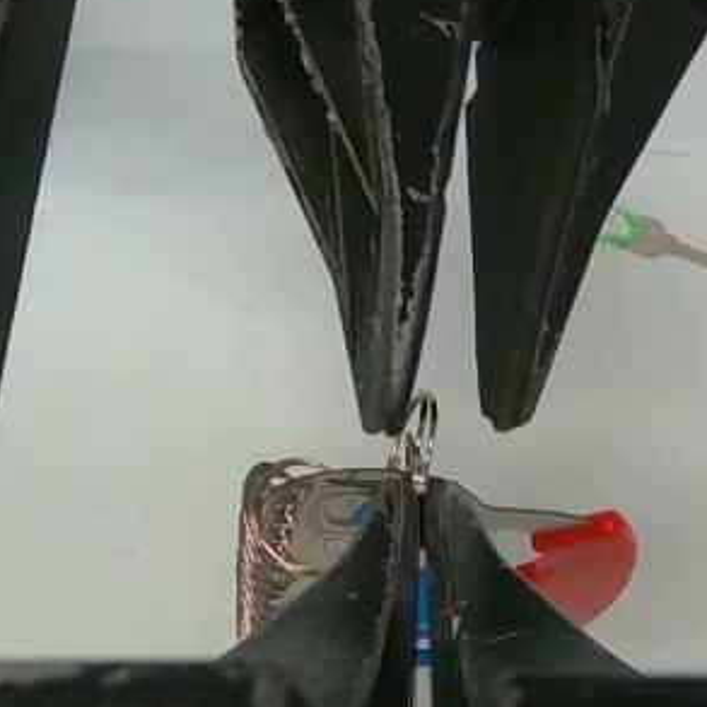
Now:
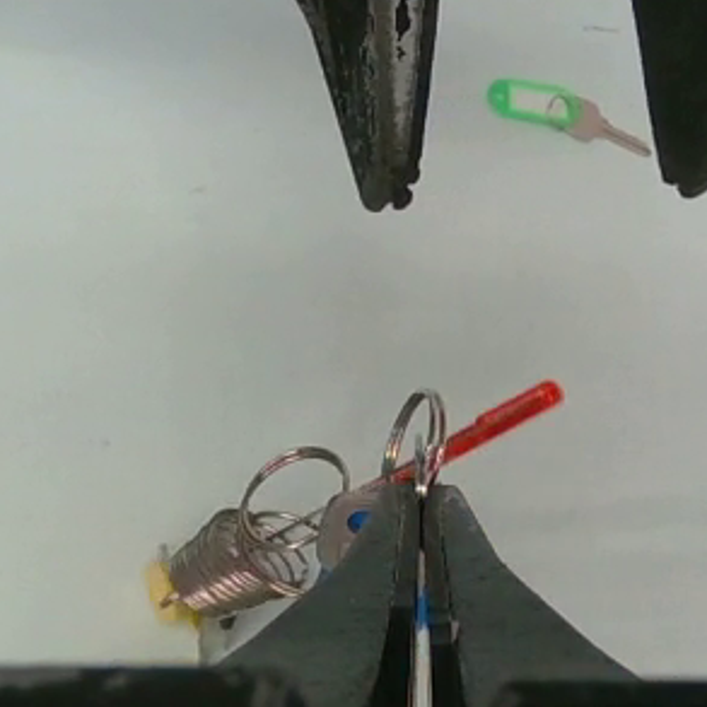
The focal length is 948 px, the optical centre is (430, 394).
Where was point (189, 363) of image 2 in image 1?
[224, 474]
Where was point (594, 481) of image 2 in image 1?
[673, 608]
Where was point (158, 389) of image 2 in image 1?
[190, 500]
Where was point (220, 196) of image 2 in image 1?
[269, 314]
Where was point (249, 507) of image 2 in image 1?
hidden
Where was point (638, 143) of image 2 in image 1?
out of view
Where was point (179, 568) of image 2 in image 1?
hidden
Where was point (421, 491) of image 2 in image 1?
on the gripper
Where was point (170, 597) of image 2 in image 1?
out of view
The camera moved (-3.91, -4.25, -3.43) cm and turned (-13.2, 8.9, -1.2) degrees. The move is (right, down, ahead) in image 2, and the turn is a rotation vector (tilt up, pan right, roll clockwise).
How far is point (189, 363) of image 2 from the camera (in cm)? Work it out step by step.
Match in image 1: (224, 474)
Lens distortion: small
Without the rotation = (224, 474) rotated by (13.2, -8.9, 1.2) degrees = (61, 246)
Parallax in x = 61 - 189 = -128 px
Pixels from centre = 61 - 430 = -369 px
Depth = (focal length * move right - pixels from centre * move ahead) / parallax = (948 * (-3.91) - (-369) * (-3.43)) / (-128) = (-3706.68 - 1265.67) / (-128) = -4972.35 / (-128) = 38.8 cm
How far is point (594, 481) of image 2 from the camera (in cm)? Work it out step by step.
Match in image 1: (673, 608)
Lens distortion: small
Without the rotation = (673, 608) rotated by (13.2, -8.9, 1.2) degrees = (514, 386)
Parallax in y = 386 - 481 = -95 px
Pixels from centre = 386 - 394 = -8 px
Depth = (focal length * move down - pixels from centre * move ahead) / parallax = (948 * (-4.25) - (-8) * (-3.43)) / (-95) = (-4029 - 27.44) / (-95) = -4056.44 / (-95) = 42.7 cm
